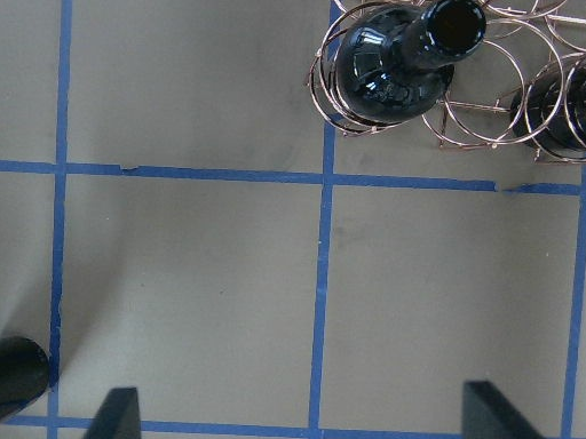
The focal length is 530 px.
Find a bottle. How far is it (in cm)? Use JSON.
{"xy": [396, 57], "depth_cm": 29.0}
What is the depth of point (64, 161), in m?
0.486
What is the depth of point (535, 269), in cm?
49.0
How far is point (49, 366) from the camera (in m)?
0.495
